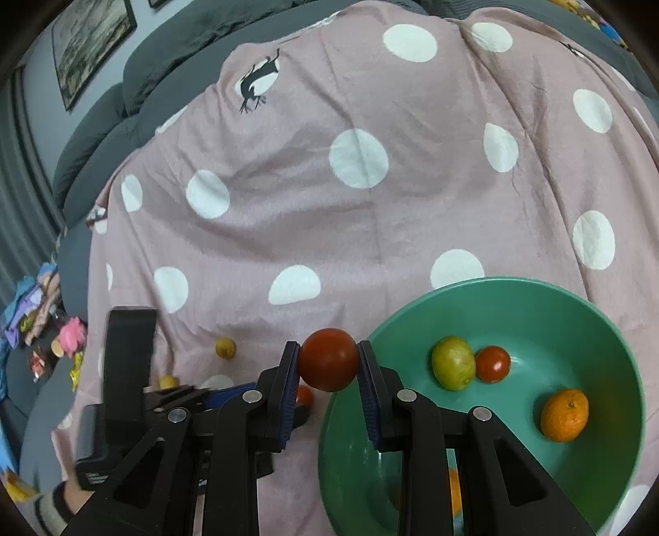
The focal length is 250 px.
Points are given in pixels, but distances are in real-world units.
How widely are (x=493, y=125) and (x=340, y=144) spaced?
0.690 ft

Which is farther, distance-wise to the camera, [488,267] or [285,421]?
[488,267]

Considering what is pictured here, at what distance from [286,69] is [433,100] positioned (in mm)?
183

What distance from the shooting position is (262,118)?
0.824 ft

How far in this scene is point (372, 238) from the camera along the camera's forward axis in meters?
0.30

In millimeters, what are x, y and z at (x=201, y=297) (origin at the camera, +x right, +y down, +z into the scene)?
(-181, 21, 329)

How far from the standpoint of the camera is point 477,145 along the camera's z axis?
0.24 metres

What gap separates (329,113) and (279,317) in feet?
0.79

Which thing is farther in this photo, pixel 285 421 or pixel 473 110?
pixel 473 110

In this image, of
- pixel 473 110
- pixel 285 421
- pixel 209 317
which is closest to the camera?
pixel 285 421

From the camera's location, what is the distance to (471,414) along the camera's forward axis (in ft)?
0.21

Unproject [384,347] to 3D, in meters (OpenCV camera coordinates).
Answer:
(0.037, 0.043, 0.160)

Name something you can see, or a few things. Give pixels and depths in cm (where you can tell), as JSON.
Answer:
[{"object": "pink cloth", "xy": [370, 206], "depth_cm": 28.7}, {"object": "grey sofa", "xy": [124, 102]}]

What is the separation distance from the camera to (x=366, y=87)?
219mm

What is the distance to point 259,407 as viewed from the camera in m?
0.07

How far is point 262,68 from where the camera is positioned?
23.9 cm

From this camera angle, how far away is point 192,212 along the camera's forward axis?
31.0 cm

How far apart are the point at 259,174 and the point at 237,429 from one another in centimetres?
28.2
